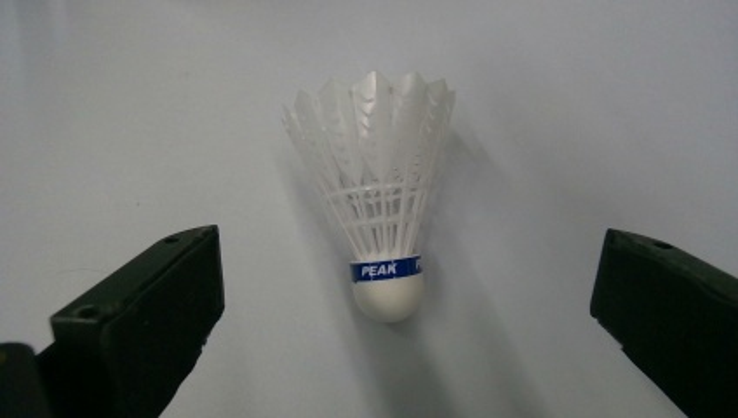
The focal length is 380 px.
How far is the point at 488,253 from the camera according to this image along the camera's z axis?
147 mm

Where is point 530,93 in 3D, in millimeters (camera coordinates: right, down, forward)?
(73, -53, 170)

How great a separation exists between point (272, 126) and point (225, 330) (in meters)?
0.093

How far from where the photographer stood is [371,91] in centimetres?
13.0

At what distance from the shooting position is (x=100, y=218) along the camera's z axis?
0.571 ft

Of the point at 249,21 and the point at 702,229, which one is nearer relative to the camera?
the point at 702,229

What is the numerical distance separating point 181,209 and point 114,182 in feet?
0.135

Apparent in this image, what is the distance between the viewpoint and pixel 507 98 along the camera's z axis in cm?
17.0

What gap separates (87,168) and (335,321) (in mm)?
146

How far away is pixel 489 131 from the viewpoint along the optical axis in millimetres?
165

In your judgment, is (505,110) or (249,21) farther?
(249,21)

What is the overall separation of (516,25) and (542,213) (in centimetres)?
9.7

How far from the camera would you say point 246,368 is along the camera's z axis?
143 millimetres

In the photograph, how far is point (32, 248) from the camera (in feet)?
0.570

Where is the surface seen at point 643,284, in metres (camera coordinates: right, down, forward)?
(0.056, 0.015, 0.076)

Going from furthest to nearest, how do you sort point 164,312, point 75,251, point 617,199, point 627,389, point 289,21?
point 289,21 > point 75,251 > point 617,199 > point 627,389 > point 164,312

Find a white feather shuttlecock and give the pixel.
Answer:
[378, 209]

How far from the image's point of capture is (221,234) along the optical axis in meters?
0.163
